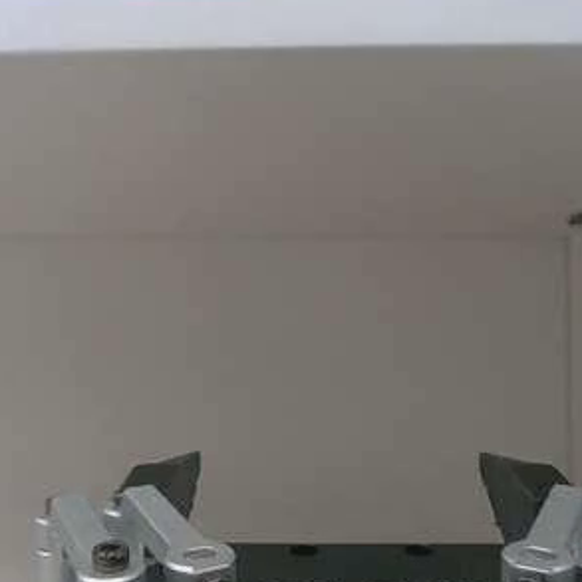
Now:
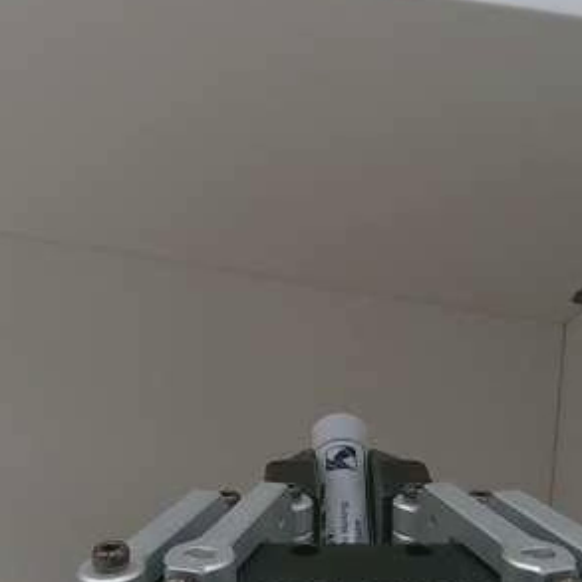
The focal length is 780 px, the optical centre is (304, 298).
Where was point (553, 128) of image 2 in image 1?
[507, 118]
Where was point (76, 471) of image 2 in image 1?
[121, 448]
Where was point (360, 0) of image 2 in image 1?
[283, 61]
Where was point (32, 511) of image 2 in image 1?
[90, 489]
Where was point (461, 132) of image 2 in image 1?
[417, 130]
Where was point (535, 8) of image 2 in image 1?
[460, 46]
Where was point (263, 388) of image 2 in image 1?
[279, 343]
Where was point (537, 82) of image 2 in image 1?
[480, 92]
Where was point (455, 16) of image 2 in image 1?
[382, 60]
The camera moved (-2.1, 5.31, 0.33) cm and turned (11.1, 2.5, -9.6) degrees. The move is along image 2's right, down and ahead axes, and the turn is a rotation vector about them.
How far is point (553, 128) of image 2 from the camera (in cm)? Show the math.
Match in image 1: (507, 118)
Lens distortion: small
Without the rotation = (507, 118) rotated by (-11.1, -2.5, 9.6) degrees = (481, 305)
Shift in y = 305 - 128 = 177 px
Pixels from centre = 305 - 298 = 7 px
Depth = (focal length * move down - pixels from centre * move ahead) / shift = (780 * 5.31 - 7 * 0.33) / 177 = (4141.8 - 2.31) / 177 = 4139.49 / 177 = 23.4 cm
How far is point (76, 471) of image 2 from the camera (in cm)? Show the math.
Match in image 1: (121, 448)
Lens distortion: small
Without the rotation = (121, 448) rotated by (-11.1, -2.5, 9.6) degrees = (36, 576)
Shift in y = 576 - 471 = 105 px
Pixels from centre = 576 - 298 = 278 px
Depth = (focal length * move down - pixels from centre * move ahead) / shift = (780 * 5.31 - 278 * 0.33) / 105 = (4141.8 - 91.74) / 105 = 4050.06 / 105 = 38.6 cm
